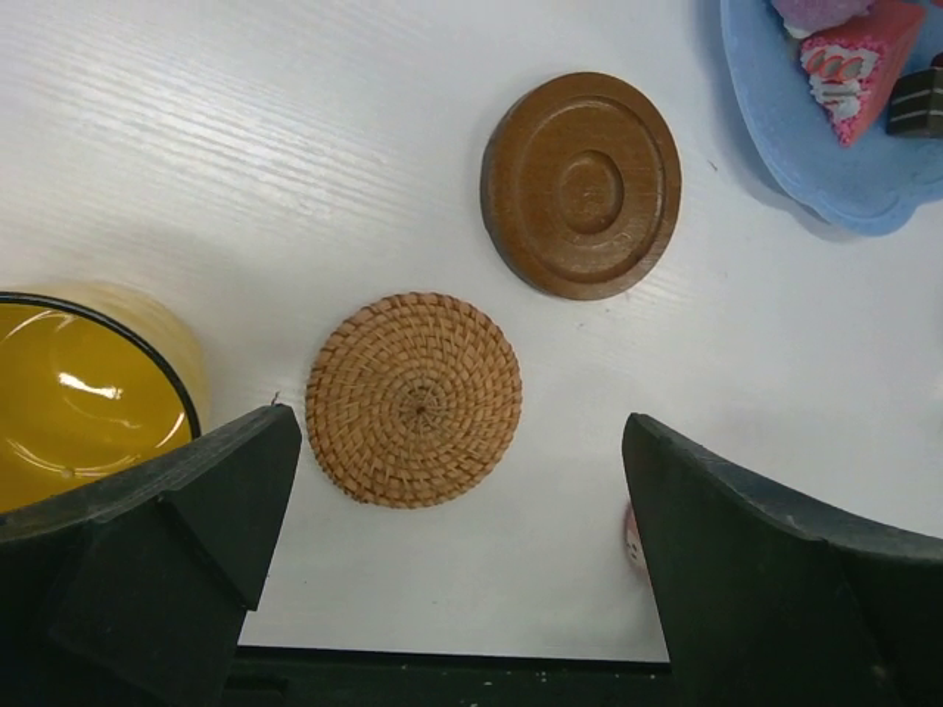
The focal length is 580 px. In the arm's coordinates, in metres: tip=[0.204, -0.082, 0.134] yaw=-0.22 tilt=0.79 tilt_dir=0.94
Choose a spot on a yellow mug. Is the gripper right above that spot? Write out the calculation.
Yellow mug: pixel (103, 374)
Where the gripper would land: (370, 349)
Gap right in the image ≈ -0.107 m
Gap up in the image ≈ -0.004 m
Image right, in the arm's axes = (cos(yaw), sin(yaw)) = (cos(-0.22), sin(-0.22)) = (0.976, -0.218)
Image up, in the arm's axes = (-sin(yaw), cos(yaw)) = (0.218, 0.976)
Move = gap right × image right + gap up × image up = -0.107 × (0.976, -0.218) + (-0.004) × (0.218, 0.976) = (-0.105, 0.019) m
Goal = tip + move = (0.204, -0.082) + (-0.105, 0.019) = (0.099, -0.063) m
Length of the move = √((-0.105)² + 0.019²) = 0.107 m
Lined up (within 0.02 m)? 0.107 ≥ 0.02, so no
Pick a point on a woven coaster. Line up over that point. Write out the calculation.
Woven coaster: pixel (414, 386)
Where the gripper would land: (370, 349)
Gap right in the image ≈ 0.021 m
Gap up in the image ≈ -0.019 m
Image right, in the arm's axes = (cos(yaw), sin(yaw)) = (cos(-0.22), sin(-0.22)) = (0.976, -0.218)
Image up, in the arm's axes = (-sin(yaw), cos(yaw)) = (0.218, 0.976)
Move = gap right × image right + gap up × image up = 0.021 × (0.976, -0.218) + (-0.019) × (0.218, 0.976) = (0.016, -0.023) m
Goal = tip + move = (0.204, -0.082) + (0.016, -0.023) = (0.220, -0.105) m
Length of the move = √(0.016² + (-0.023)²) = 0.028 m
Lined up before moving (within 0.02 m)? 0.028 ≥ 0.02, so no
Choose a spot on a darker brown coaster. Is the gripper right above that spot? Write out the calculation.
Darker brown coaster: pixel (581, 176)
Where the gripper would land: (370, 349)
Gap right in the image ≈ 0.107 m
Gap up in the image ≈ 0.081 m
Image right, in the arm's axes = (cos(yaw), sin(yaw)) = (cos(-0.22), sin(-0.22)) = (0.976, -0.218)
Image up, in the arm's axes = (-sin(yaw), cos(yaw)) = (0.218, 0.976)
Move = gap right × image right + gap up × image up = 0.107 × (0.976, -0.218) + 0.081 × (0.218, 0.976) = (0.122, 0.056) m
Goal = tip + move = (0.204, -0.082) + (0.122, 0.056) = (0.326, -0.026) m
Length of the move = √(0.122² + 0.056²) = 0.134 m
Lined up (within 0.02 m)? 0.134 ≥ 0.02, so no
